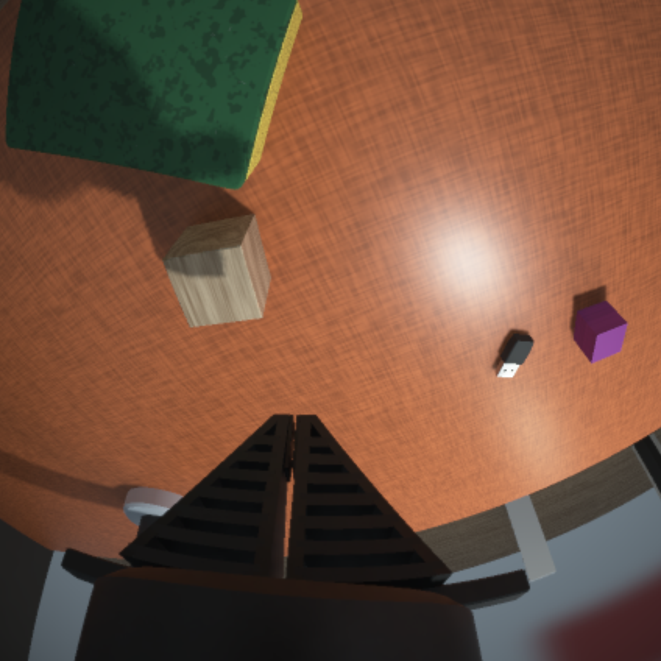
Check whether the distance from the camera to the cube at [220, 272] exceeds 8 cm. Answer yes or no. Yes.
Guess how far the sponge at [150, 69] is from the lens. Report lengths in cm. 8.1
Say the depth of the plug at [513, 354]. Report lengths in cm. 19.5
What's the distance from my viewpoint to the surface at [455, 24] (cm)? 10.0
